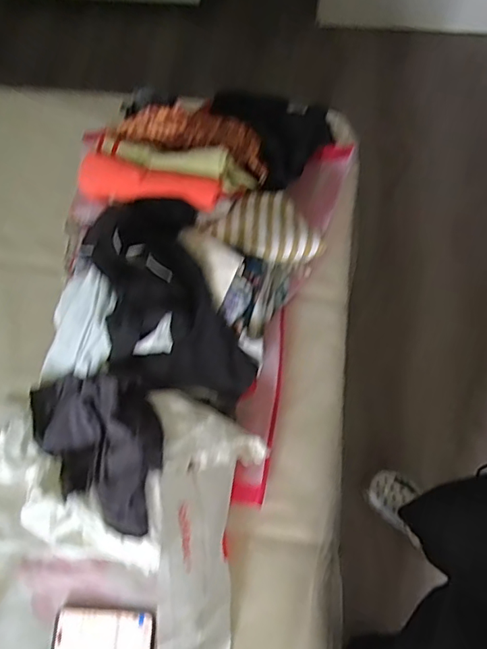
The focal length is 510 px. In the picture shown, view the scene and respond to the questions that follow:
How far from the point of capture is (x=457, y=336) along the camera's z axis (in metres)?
1.41

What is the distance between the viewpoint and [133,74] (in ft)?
7.48

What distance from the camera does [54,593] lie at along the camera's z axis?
0.79m

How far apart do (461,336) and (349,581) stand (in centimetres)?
71.6

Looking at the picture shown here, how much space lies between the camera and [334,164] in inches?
39.19

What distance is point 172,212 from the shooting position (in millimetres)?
853

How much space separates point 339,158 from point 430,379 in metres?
0.66

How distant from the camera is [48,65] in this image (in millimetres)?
2273

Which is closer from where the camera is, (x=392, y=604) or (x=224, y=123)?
(x=224, y=123)

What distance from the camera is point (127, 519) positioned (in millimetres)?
723

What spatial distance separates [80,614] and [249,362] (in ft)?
1.50

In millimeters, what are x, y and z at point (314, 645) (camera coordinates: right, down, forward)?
(107, 482, 764)

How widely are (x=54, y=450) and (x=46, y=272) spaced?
0.37 m

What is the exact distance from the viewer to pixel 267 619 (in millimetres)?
762

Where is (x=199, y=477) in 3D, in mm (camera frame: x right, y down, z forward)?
(-64, 225, 749)

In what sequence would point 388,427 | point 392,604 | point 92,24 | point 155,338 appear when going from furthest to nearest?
point 92,24
point 388,427
point 392,604
point 155,338

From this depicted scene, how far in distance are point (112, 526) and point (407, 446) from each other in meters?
0.79

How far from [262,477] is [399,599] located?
53.2 centimetres

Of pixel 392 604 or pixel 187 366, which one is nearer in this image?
pixel 187 366

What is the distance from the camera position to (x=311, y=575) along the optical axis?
0.80m

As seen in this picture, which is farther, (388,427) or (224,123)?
(388,427)

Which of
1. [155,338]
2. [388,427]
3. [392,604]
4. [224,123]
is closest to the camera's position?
[155,338]

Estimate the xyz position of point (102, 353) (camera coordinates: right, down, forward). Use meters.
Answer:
(-0.222, 0.046, 0.803)
